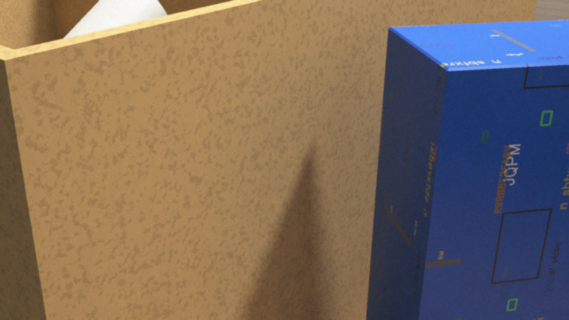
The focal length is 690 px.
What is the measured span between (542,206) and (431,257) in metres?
0.05

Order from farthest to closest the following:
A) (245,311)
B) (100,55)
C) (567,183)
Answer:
1. (245,311)
2. (567,183)
3. (100,55)

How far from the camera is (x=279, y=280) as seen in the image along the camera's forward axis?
0.33 metres

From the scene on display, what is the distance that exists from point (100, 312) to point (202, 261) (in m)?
0.05

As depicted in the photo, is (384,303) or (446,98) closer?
(446,98)

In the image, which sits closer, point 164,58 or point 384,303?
point 164,58

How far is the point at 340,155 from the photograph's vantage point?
336 millimetres

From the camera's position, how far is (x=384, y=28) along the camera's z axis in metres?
0.34

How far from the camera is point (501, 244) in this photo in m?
0.28

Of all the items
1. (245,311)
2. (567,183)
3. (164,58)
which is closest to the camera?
(164,58)

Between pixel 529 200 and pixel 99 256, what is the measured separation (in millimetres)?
163

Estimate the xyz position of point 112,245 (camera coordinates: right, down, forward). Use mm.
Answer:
(-59, 29, 235)

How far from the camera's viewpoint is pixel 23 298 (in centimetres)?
22.8

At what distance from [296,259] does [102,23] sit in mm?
320

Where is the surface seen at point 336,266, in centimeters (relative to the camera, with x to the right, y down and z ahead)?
(2.7, 5.6, 36.4)

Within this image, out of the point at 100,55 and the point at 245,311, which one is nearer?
the point at 100,55

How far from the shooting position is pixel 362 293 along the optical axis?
399mm

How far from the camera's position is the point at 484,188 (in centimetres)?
26.2

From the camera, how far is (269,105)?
11.08 inches

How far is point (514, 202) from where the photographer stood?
268mm

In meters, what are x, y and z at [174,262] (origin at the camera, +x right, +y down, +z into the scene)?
(-0.042, 0.039, 0.262)

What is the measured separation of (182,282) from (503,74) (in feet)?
0.47
